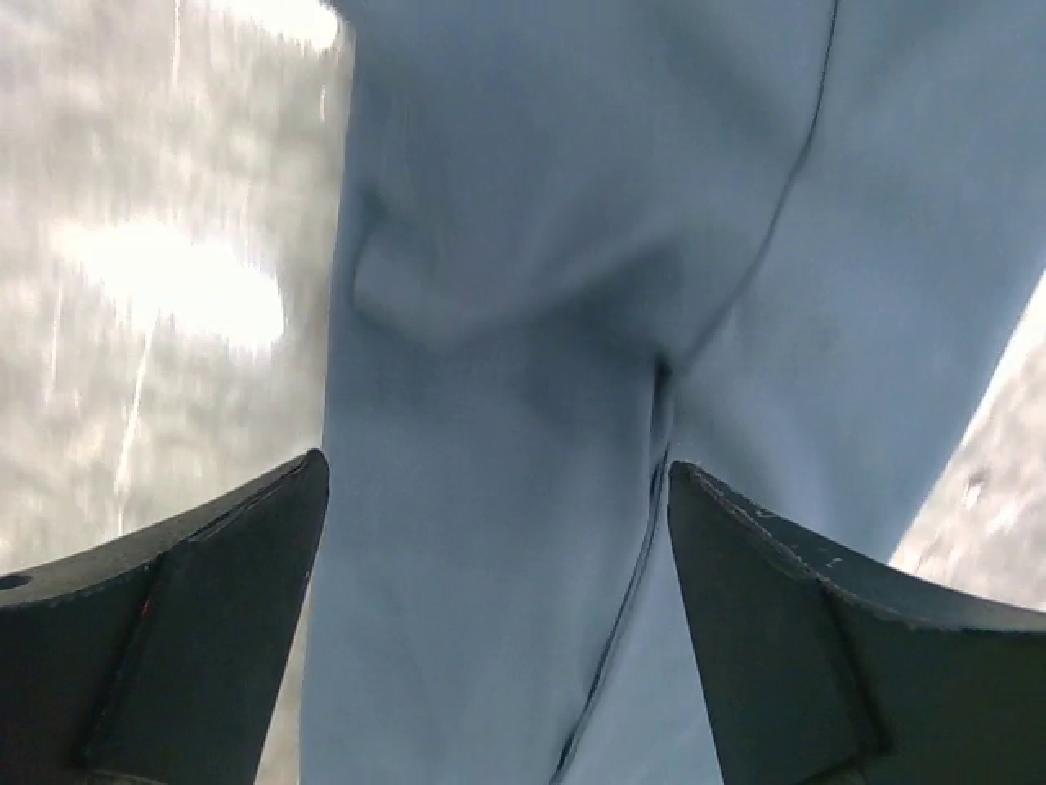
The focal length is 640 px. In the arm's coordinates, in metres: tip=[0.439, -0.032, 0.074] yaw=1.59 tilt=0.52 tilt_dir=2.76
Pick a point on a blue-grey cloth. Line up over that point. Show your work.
Blue-grey cloth: pixel (728, 236)
Spot straight below the gripper: (463, 378)
Offset right in the image ~ 0.084 m
Offset up in the image ~ 0.042 m
Image right, in the arm's axes = (cos(yaw), sin(yaw)) = (cos(1.59), sin(1.59)) = (-0.019, 1.000)
Image up, in the arm's axes = (-sin(yaw), cos(yaw)) = (-1.000, -0.019)
Move = offset right * image right + offset up * image up = 0.084 * (-0.019, 1.000) + 0.042 * (-1.000, -0.019) = (-0.044, 0.083) m
Target = tip + move = (0.439, -0.032) + (-0.044, 0.083) = (0.395, 0.051) m
Length of the move = sqrt((-0.044)**2 + 0.083**2) = 0.094 m
Already lined up (within 0.02 m)? 0.094 >= 0.02, so no
